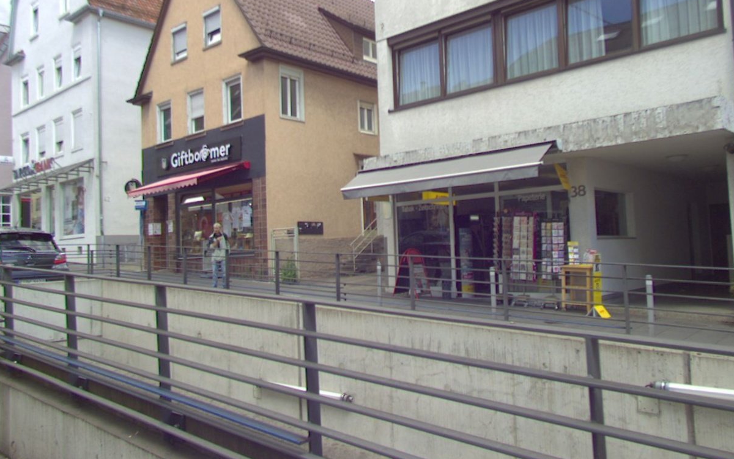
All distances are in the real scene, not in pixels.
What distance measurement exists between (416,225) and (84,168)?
17431 mm

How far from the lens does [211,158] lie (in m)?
19.3

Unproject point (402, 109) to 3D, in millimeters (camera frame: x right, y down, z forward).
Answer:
(851, -2816, 14670)

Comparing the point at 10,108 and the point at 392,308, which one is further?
the point at 10,108

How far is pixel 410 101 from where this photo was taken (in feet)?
49.5

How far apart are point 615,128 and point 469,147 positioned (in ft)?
9.48

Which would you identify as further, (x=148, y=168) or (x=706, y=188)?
(x=148, y=168)

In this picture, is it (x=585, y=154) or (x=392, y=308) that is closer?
(x=585, y=154)

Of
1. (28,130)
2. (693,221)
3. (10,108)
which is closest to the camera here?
(693,221)

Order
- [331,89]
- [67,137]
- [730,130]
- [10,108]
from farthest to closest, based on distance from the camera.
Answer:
[10,108]
[67,137]
[331,89]
[730,130]

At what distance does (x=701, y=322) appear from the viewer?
10.2m

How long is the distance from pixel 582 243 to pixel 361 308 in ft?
14.5

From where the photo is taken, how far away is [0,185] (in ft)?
116

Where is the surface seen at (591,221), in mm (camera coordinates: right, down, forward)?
(4251, -149, 11656)

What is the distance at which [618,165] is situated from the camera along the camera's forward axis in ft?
42.5

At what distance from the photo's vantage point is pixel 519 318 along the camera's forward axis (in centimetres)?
1082

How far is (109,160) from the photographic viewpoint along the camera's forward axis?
25.8 m

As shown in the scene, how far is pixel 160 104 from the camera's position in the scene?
21928 millimetres

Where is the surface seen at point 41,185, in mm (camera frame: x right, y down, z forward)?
(-15555, -2067, 28863)

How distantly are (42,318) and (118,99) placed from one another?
64.5 ft

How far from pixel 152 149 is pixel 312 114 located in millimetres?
6727

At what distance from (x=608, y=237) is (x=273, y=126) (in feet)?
33.1

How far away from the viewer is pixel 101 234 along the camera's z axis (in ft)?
82.8
